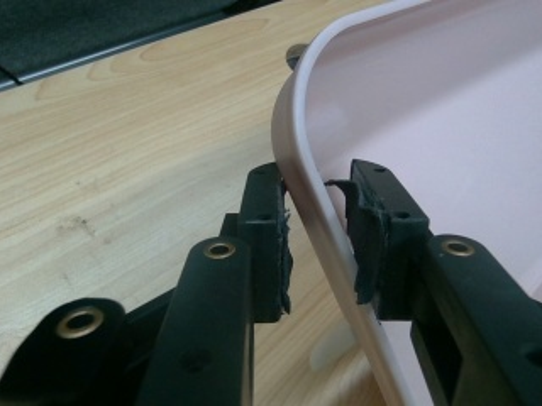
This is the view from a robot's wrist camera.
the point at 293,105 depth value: 9.9 centimetres.
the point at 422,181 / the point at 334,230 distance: 9.2 centimetres.
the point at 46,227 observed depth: 24.9 centimetres.
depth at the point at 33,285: 23.2 centimetres.
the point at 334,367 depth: 24.1 centimetres.
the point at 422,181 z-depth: 17.0 centimetres.
